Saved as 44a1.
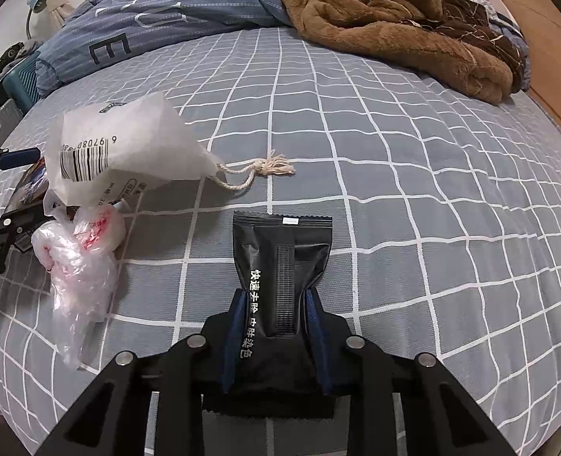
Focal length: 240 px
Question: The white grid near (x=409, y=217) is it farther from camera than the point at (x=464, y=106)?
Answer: No

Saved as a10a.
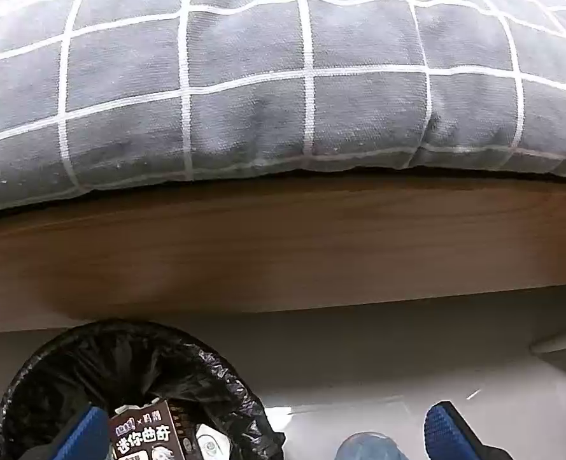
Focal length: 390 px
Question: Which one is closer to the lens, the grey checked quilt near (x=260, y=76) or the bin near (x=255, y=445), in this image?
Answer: The grey checked quilt

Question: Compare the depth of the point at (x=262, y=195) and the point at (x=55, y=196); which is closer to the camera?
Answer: The point at (x=55, y=196)

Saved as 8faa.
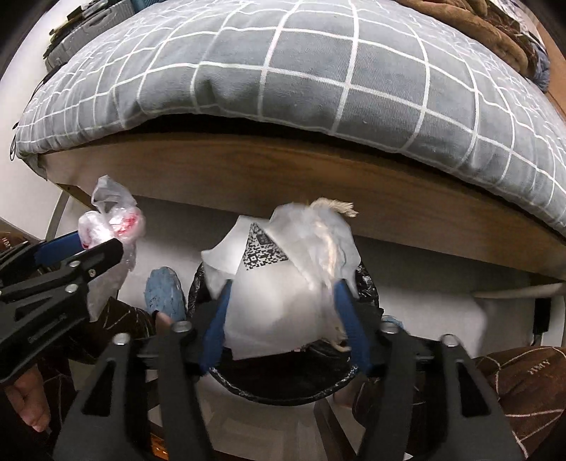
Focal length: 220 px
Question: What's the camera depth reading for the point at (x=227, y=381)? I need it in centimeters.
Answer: 25.2 cm

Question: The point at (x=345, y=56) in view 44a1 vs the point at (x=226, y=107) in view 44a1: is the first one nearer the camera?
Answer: No

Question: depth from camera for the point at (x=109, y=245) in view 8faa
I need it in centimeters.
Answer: 11.1 cm

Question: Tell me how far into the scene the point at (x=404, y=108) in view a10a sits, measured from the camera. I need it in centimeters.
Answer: 14.8 cm

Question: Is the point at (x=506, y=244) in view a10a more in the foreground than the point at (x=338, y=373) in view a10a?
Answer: Yes

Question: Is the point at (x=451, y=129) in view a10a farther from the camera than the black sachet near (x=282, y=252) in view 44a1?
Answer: Yes

